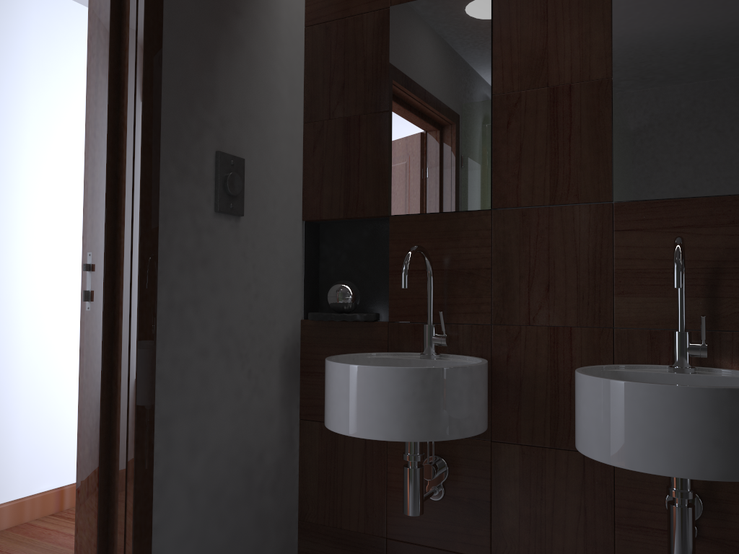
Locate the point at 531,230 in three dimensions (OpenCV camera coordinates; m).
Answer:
(0.43, -0.12, 1.71)

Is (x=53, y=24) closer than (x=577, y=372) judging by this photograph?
No

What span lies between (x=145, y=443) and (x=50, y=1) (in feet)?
8.18

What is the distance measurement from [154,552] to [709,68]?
1744mm

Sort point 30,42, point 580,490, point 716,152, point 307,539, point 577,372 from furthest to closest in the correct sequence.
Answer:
1. point 30,42
2. point 307,539
3. point 580,490
4. point 716,152
5. point 577,372

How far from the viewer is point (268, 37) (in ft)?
6.27

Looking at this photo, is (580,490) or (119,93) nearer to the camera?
(119,93)

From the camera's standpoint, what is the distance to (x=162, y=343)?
153 cm

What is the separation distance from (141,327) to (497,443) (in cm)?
97

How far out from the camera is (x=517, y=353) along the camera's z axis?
1720mm

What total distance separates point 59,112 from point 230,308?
1.92 meters

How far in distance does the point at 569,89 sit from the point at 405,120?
1.54 feet

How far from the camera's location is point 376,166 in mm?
1943

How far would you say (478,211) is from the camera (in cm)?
179

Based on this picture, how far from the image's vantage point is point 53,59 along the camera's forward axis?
3038 mm

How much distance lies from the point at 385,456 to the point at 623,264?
86 centimetres

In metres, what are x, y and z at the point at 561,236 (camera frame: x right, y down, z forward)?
(0.50, -0.10, 1.68)

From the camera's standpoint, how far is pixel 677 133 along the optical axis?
1.55m

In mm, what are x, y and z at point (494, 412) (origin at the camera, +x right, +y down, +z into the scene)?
(341, 369, 1743)

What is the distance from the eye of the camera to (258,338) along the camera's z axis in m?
1.86

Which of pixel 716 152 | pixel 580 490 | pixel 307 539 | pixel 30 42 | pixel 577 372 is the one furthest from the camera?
pixel 30 42

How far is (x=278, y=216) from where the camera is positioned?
195 cm

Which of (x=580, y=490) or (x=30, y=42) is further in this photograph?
(x=30, y=42)
